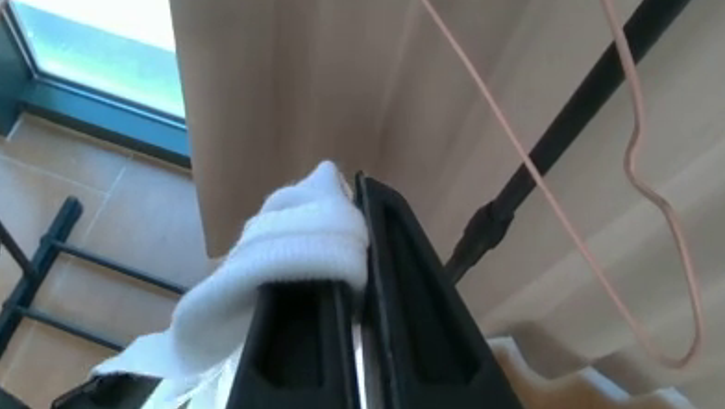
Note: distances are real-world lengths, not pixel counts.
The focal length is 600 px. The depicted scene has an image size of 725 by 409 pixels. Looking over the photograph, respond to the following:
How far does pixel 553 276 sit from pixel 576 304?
0.140 meters

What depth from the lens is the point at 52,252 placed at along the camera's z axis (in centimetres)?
131.3

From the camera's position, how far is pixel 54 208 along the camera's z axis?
138.7 centimetres

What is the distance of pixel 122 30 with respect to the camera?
1269 mm

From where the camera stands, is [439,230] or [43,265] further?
[43,265]

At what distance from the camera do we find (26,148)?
1.450 meters

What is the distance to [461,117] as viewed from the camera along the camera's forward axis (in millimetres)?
775

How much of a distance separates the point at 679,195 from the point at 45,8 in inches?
50.19

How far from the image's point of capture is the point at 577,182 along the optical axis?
0.828 m

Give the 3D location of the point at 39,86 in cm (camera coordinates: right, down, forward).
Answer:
(-82.7, -30.5, 147.0)

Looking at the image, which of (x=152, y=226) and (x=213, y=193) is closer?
(x=213, y=193)

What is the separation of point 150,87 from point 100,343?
0.613 m

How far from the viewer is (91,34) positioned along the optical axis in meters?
1.309

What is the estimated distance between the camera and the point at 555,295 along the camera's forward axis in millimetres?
1116

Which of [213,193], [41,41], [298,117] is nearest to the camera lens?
[298,117]

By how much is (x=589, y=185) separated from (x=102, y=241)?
3.506ft

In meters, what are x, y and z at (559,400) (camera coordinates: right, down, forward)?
(0.439, 0.441, 1.382)

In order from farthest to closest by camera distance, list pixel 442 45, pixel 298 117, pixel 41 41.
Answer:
pixel 41 41, pixel 298 117, pixel 442 45

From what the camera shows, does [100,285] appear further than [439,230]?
Yes

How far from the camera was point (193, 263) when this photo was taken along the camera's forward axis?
4.552ft

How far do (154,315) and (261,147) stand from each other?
53.0 cm

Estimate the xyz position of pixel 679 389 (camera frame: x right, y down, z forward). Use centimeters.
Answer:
(65.0, 38.2, 128.9)

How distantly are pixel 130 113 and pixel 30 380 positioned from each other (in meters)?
0.675
